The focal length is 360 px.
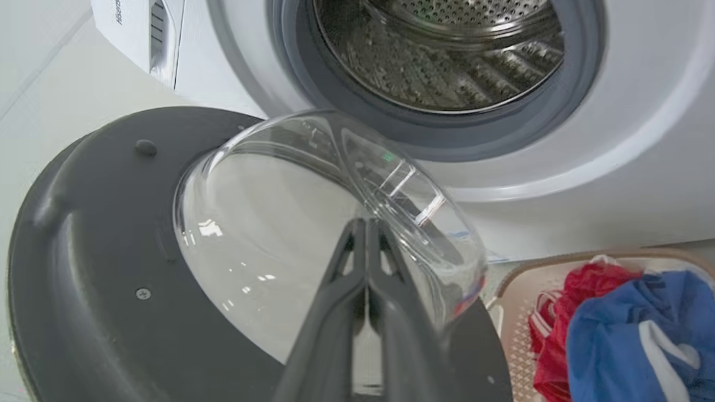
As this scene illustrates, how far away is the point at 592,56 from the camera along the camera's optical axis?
32.4 cm

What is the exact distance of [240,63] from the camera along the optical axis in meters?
0.475

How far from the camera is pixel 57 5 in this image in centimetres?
83.8

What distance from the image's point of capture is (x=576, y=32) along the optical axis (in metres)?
0.310

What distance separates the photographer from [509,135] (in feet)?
1.476

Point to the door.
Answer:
(103,300)

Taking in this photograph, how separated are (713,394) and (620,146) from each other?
0.968 feet

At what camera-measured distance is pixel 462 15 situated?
0.724 m

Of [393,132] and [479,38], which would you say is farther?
[479,38]

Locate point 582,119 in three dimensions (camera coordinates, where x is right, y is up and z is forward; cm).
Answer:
(24.9, 9.0, 39.1)

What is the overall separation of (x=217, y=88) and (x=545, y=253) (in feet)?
2.079

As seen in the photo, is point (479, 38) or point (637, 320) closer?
point (637, 320)

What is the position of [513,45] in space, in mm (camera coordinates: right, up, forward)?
(306, 305, 696)

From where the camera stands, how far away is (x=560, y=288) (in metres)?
0.567

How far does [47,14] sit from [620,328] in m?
1.304

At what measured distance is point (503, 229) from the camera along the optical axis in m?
0.634

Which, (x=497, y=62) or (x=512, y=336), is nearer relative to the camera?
(x=512, y=336)

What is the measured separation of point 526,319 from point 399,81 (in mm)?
501
